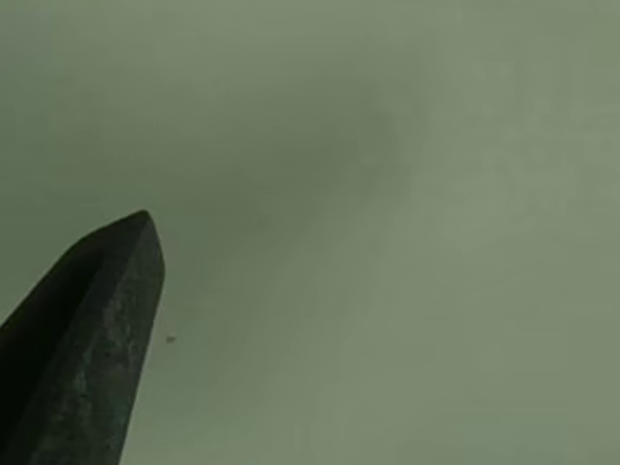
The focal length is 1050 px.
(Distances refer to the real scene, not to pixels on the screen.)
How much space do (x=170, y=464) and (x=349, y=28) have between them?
110mm

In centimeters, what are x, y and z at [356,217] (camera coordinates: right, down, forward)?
(1.2, -0.3, 24.7)

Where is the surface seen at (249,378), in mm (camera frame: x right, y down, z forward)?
(-13, 35, 248)

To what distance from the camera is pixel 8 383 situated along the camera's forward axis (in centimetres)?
9.7

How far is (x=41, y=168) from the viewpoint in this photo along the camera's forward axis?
24.9 centimetres

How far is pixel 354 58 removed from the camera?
0.810ft

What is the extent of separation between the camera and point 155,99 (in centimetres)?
24.8

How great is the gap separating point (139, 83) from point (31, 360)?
15.6 centimetres

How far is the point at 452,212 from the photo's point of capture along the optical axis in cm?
24.7

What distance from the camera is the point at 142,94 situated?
248mm

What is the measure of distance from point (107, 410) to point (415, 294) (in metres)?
0.147

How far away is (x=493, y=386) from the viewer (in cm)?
24.7

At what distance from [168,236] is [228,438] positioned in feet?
0.162

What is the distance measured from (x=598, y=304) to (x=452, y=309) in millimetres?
36

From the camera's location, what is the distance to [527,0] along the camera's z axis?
0.245m

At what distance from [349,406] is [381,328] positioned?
0.79 inches

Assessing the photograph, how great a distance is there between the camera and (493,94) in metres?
0.246

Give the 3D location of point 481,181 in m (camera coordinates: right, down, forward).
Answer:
(0.042, -0.012, 0.246)
